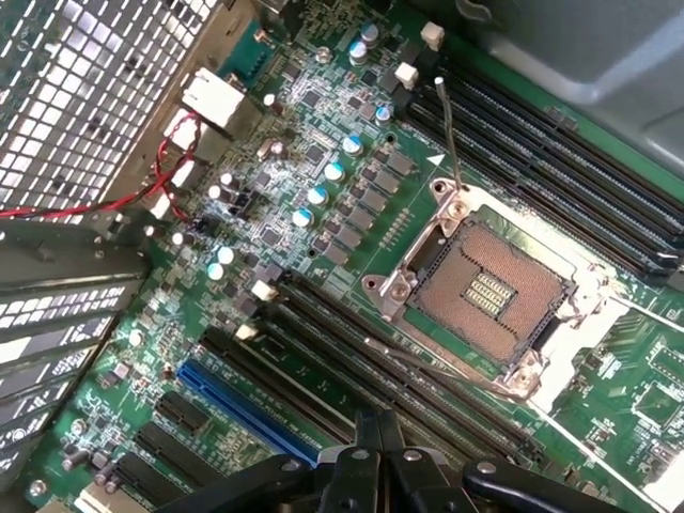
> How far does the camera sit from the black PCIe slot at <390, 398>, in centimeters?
20.0
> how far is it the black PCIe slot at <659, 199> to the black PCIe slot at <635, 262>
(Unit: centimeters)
3.0
